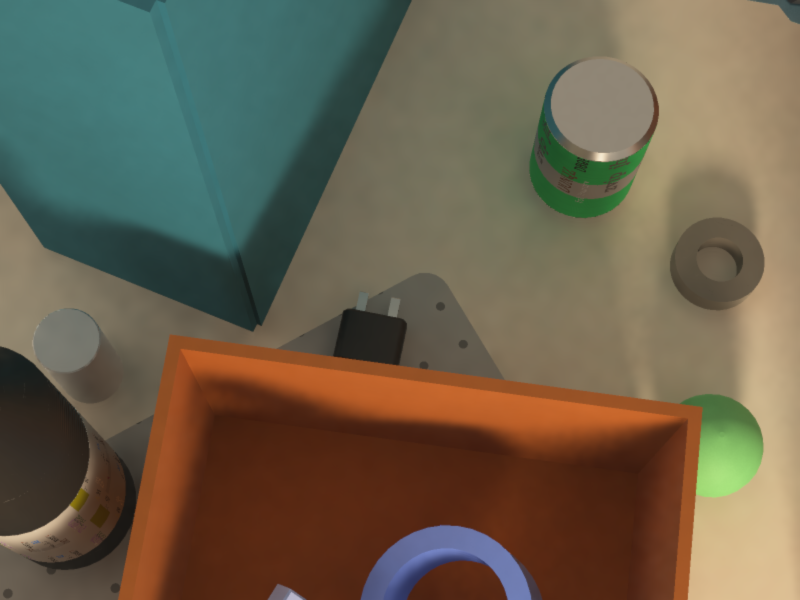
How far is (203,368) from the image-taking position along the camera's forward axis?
2.755 feet

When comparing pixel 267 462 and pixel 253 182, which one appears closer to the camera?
pixel 253 182

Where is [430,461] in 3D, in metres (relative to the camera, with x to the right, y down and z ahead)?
(0.020, 0.107, 0.954)

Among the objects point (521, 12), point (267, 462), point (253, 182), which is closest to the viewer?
point (253, 182)

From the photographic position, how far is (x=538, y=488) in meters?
0.949

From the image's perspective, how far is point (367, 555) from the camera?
36.80 inches

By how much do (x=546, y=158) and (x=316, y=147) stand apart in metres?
0.153

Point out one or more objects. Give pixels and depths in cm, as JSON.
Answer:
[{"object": "charger", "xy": [371, 334], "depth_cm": 96.0}]

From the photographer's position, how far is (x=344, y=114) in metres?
0.983

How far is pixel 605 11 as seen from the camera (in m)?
1.061

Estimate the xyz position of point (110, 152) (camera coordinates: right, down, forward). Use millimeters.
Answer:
(-150, -76, 741)

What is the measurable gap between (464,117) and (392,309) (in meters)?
0.159

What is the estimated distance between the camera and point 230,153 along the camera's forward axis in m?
0.737

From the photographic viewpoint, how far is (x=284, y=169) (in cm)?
87.0

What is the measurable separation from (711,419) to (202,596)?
345 millimetres

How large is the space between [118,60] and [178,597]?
41.6 centimetres

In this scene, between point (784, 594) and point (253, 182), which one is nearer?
point (253, 182)

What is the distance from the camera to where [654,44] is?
3.454 feet
